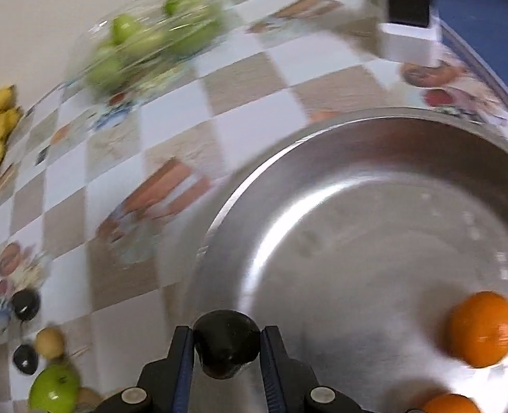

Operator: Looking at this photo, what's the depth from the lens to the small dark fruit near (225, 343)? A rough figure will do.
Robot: 0.11 m
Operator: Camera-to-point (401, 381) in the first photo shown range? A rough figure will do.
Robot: 0.13 m
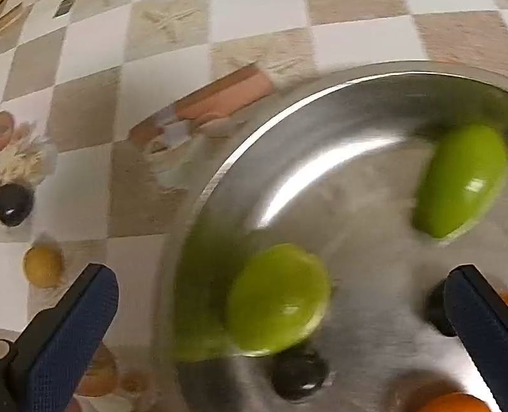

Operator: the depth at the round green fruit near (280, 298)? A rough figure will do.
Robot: 0.15 m
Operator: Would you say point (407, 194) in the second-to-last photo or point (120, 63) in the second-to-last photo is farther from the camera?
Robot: Point (120, 63) in the second-to-last photo
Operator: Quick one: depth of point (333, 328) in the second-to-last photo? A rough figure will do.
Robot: 0.16 m
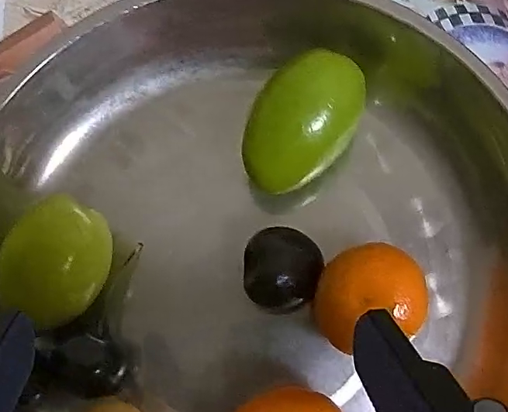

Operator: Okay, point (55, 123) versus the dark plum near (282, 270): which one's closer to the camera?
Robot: The dark plum near (282, 270)
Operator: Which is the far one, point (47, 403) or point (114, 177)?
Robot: Point (114, 177)
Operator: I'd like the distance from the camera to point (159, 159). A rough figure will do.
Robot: 0.19 m
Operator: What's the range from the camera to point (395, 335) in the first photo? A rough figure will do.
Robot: 0.15 m
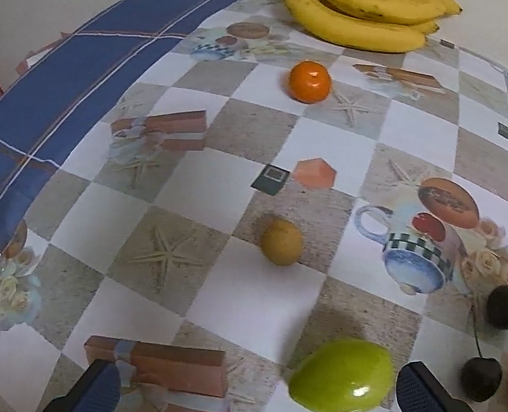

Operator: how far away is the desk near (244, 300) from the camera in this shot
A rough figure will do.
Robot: 0.19 m
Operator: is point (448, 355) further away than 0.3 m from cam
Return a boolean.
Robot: False
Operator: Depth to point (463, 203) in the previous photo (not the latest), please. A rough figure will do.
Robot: 0.17 m
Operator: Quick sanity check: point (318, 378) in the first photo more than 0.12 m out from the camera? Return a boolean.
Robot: True
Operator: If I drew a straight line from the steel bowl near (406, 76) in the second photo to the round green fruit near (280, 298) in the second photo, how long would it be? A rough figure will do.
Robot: 0.12 m
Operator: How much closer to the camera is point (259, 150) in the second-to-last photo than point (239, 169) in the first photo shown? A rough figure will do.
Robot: 0.06 m
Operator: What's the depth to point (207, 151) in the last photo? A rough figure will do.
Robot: 0.26 m
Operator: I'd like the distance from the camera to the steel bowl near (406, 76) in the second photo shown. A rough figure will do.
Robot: 0.17 m
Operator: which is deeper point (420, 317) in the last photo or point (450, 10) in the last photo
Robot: Point (450, 10) in the last photo
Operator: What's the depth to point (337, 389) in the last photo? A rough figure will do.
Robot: 0.13 m
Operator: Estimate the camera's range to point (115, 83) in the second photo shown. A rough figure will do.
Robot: 0.25 m
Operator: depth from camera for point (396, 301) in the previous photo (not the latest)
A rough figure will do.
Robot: 0.13 m
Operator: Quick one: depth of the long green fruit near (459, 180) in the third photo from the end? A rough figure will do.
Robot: 0.15 m
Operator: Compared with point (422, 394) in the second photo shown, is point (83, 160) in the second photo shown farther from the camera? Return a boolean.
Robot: True
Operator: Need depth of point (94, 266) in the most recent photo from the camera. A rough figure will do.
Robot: 0.21 m
